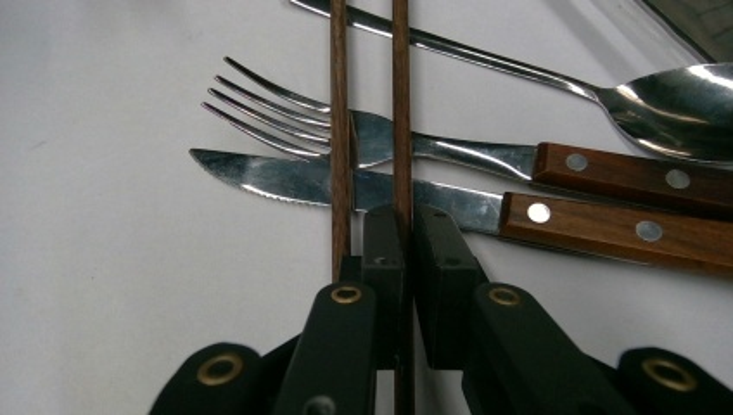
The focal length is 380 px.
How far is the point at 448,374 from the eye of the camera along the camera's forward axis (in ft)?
0.279

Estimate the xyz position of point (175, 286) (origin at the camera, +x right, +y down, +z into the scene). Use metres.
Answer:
(-0.058, 0.023, 0.114)

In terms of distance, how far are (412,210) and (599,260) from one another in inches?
2.20

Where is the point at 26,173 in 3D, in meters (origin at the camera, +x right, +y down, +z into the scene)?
(-0.125, -0.013, 0.137)

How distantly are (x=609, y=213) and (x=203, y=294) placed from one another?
0.385 feet

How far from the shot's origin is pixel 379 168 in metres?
0.107

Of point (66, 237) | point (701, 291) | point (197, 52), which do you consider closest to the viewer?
point (701, 291)

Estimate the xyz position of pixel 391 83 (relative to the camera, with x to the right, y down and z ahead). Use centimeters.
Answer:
(1.0, -4.6, 13.7)

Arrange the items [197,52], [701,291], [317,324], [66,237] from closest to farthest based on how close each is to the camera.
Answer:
[317,324]
[701,291]
[66,237]
[197,52]

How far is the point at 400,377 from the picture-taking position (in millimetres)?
84

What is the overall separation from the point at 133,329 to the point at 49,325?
2.8 centimetres

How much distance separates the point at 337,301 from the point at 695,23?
5.99 inches

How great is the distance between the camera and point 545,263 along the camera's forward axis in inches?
4.20

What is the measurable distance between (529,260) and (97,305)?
0.428ft

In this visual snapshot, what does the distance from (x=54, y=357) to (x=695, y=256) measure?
177mm

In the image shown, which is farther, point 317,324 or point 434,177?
point 434,177

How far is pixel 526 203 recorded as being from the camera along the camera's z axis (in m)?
0.104

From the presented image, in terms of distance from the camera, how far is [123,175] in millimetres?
132

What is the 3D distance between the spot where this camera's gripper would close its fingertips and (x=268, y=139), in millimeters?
57

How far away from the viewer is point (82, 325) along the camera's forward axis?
11.2cm

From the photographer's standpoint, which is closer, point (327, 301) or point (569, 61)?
point (327, 301)

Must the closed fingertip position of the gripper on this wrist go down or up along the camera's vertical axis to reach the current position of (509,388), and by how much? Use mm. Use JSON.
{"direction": "down", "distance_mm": 17}

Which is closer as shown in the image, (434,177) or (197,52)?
(434,177)

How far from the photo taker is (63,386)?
0.346 ft

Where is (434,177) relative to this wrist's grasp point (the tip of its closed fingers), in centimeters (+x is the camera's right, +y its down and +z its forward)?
(1.3, -1.8, 0.7)

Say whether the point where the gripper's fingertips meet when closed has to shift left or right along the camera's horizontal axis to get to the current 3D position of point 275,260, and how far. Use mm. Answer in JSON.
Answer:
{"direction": "left", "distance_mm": 36}

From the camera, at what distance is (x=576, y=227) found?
100 mm
